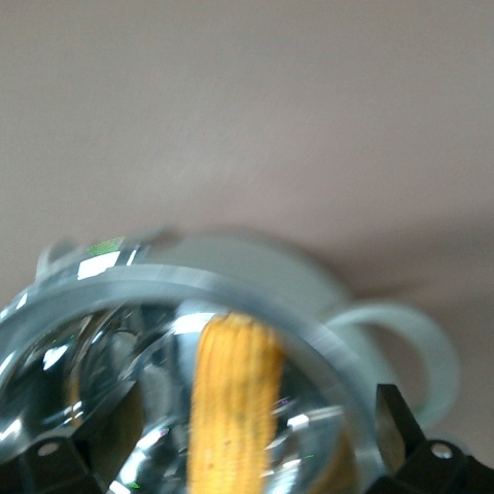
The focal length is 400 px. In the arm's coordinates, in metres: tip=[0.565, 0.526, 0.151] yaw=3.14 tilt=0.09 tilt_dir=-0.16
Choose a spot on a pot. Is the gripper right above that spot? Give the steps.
Pot: pixel (162, 284)
Spot straight below the gripper: (273, 358)
Offset right in the image ≈ -0.054 m
Offset up in the image ≈ 0.039 m
Image right, in the arm's axes = (cos(yaw), sin(yaw)) = (cos(3.14), sin(3.14)) = (-1.000, 0.002)
Image up, in the arm's axes = (-sin(yaw), cos(yaw)) = (-0.002, -1.000)
Move = offset right × image right + offset up × image up = -0.054 × (-1.000, 0.002) + 0.039 × (-0.002, -1.000) = (0.054, -0.039) m
Target = tip + move = (0.565, 0.526) + (0.054, -0.039) = (0.619, 0.487) m
Distance to move = √(0.054² + (-0.039)²) = 0.067 m
Lined up (within 0.02 m)? 0.067 ≥ 0.02, so no
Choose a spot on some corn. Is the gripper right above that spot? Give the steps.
Corn: pixel (232, 402)
Spot straight below the gripper: (273, 358)
Offset right in the image ≈ -0.021 m
Offset up in the image ≈ -0.022 m
Image right, in the arm's axes = (cos(yaw), sin(yaw)) = (cos(3.14), sin(3.14)) = (-1.000, 0.002)
Image up, in the arm's axes = (-sin(yaw), cos(yaw)) = (-0.002, -1.000)
Move = offset right × image right + offset up × image up = -0.021 × (-1.000, 0.002) + (-0.022) × (-0.002, -1.000) = (0.021, 0.022) m
Target = tip + move = (0.565, 0.526) + (0.021, 0.022) = (0.586, 0.548) m
Distance to move = √(0.021² + 0.022²) = 0.030 m
Lined up (within 0.02 m)? 0.030 ≥ 0.02, so no
